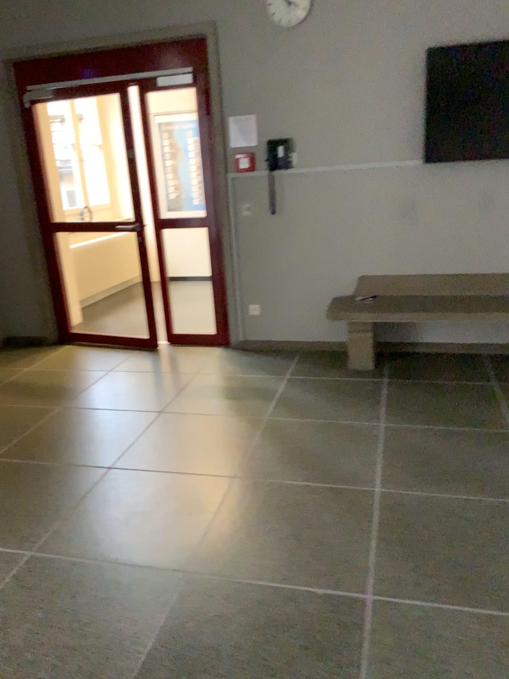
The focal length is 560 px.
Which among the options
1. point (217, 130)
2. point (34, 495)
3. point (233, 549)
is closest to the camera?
point (233, 549)

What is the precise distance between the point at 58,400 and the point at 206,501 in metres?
1.70

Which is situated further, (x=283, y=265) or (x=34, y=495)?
(x=283, y=265)

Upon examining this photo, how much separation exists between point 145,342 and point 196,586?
2998 mm

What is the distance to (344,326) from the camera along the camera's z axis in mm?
4137

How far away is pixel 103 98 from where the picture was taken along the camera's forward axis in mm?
4523

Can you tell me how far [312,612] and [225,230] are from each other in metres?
3.14

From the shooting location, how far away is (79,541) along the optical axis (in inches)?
92.6

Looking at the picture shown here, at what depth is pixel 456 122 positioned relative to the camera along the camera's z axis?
375 centimetres

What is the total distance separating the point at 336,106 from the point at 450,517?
2908mm

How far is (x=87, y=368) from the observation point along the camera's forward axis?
4398mm

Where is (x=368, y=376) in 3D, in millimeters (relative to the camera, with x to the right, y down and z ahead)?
(804, 311, 3912)

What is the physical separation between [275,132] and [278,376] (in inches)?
71.3

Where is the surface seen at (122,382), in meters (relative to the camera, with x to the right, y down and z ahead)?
(-0.96, 0.36, 4.09)

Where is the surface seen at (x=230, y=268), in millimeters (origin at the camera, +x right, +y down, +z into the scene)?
(-185, -523, 4566)

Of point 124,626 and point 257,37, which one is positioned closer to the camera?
point 124,626

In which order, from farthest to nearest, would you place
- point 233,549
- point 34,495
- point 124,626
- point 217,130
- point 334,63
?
point 217,130 > point 334,63 > point 34,495 > point 233,549 > point 124,626

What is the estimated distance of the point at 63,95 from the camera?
14.7 feet

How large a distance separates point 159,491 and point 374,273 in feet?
7.93

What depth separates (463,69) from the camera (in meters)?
3.65

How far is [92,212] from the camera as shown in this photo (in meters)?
4.91

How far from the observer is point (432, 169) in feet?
13.0
